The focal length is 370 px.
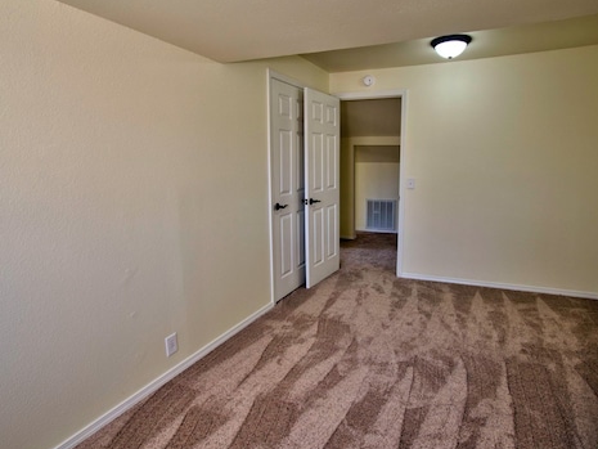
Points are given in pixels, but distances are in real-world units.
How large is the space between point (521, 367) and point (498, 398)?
0.42 meters

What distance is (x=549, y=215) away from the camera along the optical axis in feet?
10.9

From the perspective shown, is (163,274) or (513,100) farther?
(513,100)

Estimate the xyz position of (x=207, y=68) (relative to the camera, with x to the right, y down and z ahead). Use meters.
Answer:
(-0.58, -1.01, 2.41)

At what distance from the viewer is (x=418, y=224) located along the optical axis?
387 centimetres

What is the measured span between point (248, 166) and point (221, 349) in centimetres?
136

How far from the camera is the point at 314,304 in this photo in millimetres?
3368

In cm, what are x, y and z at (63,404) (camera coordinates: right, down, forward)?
(-105, 81, 177)

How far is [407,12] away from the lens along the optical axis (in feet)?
5.15

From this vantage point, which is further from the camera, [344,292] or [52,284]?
[344,292]

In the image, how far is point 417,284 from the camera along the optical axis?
3.77 m

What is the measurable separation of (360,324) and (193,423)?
1456 mm

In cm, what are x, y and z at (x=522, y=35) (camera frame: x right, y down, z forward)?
(173, -146, 268)

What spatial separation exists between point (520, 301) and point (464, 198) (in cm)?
110

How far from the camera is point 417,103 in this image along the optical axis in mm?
3666

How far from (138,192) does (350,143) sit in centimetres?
435

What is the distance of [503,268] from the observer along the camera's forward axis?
3573mm

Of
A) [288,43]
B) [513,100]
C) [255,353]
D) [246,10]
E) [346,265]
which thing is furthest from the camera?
[346,265]

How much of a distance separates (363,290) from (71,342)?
255cm

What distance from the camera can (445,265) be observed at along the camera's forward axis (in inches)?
150

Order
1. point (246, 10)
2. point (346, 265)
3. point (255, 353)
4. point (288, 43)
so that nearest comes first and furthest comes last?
point (246, 10)
point (288, 43)
point (255, 353)
point (346, 265)

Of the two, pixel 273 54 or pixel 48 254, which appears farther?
pixel 273 54

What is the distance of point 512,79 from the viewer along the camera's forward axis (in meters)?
3.26
